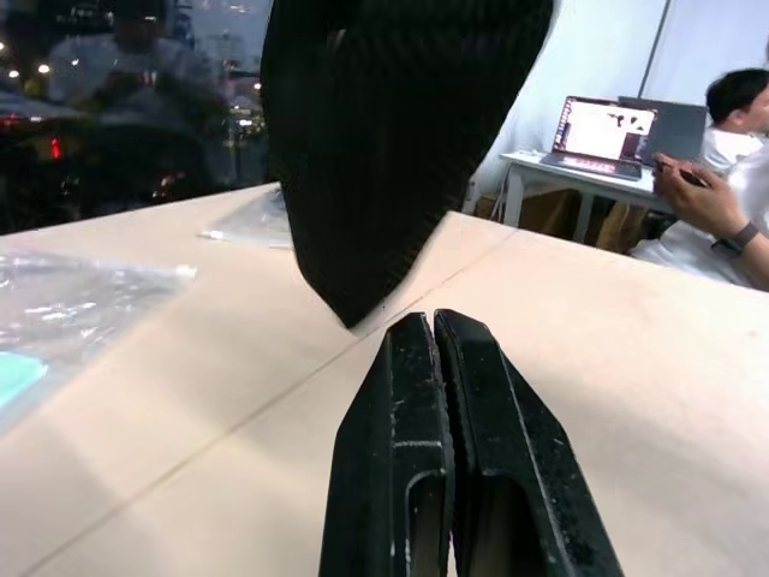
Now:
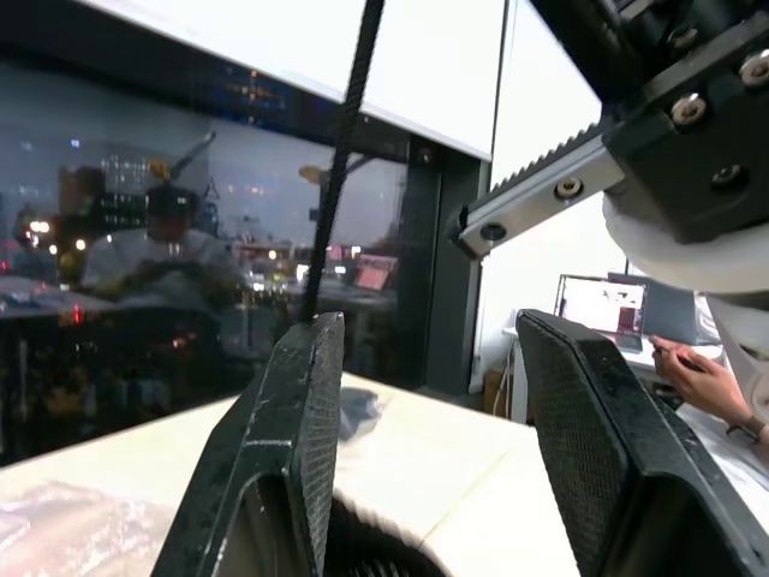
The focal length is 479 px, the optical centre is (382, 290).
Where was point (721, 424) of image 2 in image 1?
[707, 241]
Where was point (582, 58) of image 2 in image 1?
moved
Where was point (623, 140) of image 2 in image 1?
moved
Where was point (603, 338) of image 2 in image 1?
on the gripper
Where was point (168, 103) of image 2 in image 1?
out of view
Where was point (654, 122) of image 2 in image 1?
moved
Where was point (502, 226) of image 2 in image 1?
moved
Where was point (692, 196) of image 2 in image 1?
moved
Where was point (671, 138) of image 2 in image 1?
moved
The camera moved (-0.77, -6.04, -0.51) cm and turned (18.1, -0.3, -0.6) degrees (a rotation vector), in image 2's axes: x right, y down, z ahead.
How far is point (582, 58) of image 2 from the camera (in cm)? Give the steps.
In image 1: it moved, so can't triangulate
Estimated depth ≈ 8.7 cm
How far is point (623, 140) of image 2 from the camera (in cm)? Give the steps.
In image 1: it moved, so can't triangulate
Estimated depth ≈ 8.6 cm
